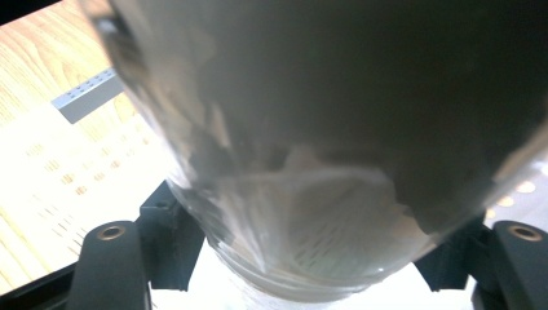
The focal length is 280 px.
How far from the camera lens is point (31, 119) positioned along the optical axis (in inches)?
6.22

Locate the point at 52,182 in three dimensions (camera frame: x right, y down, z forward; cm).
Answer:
(-14.1, 1.8, 17.8)

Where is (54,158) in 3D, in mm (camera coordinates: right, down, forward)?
(-135, 2, 173)

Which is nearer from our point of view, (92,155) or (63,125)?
(63,125)

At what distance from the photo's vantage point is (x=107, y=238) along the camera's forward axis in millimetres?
62

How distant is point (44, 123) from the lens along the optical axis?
0.526ft

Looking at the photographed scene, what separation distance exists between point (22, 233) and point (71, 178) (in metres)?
0.06

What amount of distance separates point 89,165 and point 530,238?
0.23m

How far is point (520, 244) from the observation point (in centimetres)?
5.9

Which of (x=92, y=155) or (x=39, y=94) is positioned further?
(x=39, y=94)

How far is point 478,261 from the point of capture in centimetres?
6.7

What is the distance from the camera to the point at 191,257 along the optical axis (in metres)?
0.08

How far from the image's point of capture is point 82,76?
0.29 m

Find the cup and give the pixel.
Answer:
(310, 160)

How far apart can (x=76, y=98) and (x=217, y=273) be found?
138 mm

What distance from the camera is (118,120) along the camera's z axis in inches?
7.78

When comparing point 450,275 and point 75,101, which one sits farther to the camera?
point 75,101

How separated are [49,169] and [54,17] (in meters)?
0.31
